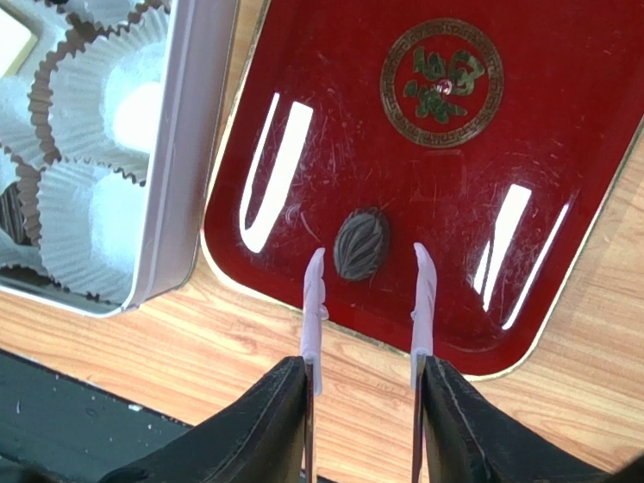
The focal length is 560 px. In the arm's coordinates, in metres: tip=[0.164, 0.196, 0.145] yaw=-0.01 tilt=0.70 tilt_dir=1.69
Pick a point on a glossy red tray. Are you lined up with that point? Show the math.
Glossy red tray: at (448, 112)
Going straight down, the gripper lands at: (394, 293)
Offset right in the picture ≈ 0.025 m
Offset up in the picture ≈ 0.084 m
Picture right, in the arm's axes = (cos(yaw), sin(yaw)) = (cos(-0.01), sin(-0.01)) = (1.000, -0.010)
Picture up, in the arm's axes = (-sin(yaw), cos(yaw)) = (0.010, 1.000)
Move = offset right × picture right + offset up × picture up = 0.025 × (1.000, -0.010) + 0.084 × (0.010, 1.000) = (0.026, 0.084) m
Target = tip + move = (0.164, 0.196) + (0.026, 0.084) = (0.190, 0.280) m
Length of the move = √(0.026² + 0.084²) = 0.088 m
Lined up (within 0.02 m)? 0.088 ≥ 0.02, so no
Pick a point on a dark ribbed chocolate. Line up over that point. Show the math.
Dark ribbed chocolate: at (3, 211)
Going straight down, the gripper lands at: (394, 293)
Offset right in the picture ≈ -0.190 m
Offset up in the picture ≈ 0.043 m
Picture right, in the arm's axes = (cos(yaw), sin(yaw)) = (cos(-0.01), sin(-0.01)) = (1.000, -0.010)
Picture up, in the arm's axes = (-sin(yaw), cos(yaw)) = (0.010, 1.000)
Move = offset right × picture right + offset up × picture up = -0.190 × (1.000, -0.010) + 0.043 × (0.010, 1.000) = (-0.190, 0.045) m
Target = tip + move = (0.164, 0.196) + (-0.190, 0.045) = (-0.026, 0.241) m
Length of the move = √((-0.190)² + 0.045²) = 0.195 m
Lined up already (within 0.02 m)? 0.195 ≥ 0.02, so no
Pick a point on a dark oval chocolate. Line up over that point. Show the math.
Dark oval chocolate: at (359, 250)
Going straight down, the gripper lands at: (394, 293)
Offset right in the picture ≈ -0.014 m
Offset up in the picture ≈ 0.023 m
Picture right, in the arm's axes = (cos(yaw), sin(yaw)) = (cos(-0.01), sin(-0.01)) = (1.000, -0.010)
Picture up, in the arm's axes = (-sin(yaw), cos(yaw)) = (0.010, 1.000)
Move = offset right × picture right + offset up × picture up = -0.014 × (1.000, -0.010) + 0.023 × (0.010, 1.000) = (-0.014, 0.023) m
Target = tip + move = (0.164, 0.196) + (-0.014, 0.023) = (0.150, 0.219) m
Length of the move = √((-0.014)² + 0.023²) = 0.027 m
Lined up already (within 0.02 m)? 0.027 ≥ 0.02, so no
